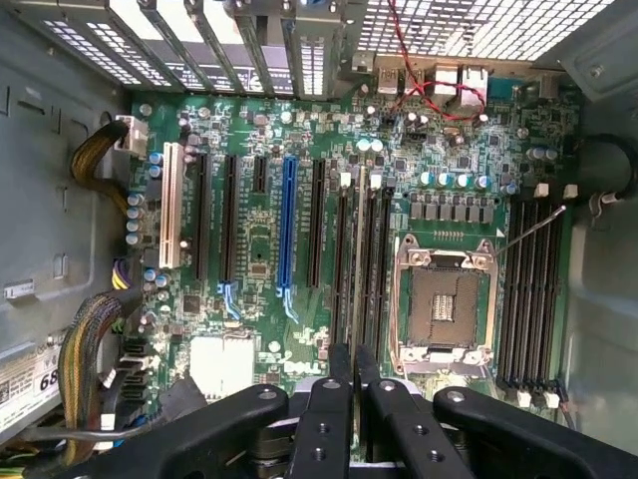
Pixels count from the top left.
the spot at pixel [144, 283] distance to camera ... 27 cm
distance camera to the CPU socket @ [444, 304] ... 28 cm
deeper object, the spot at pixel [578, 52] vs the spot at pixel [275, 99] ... the spot at pixel [275, 99]
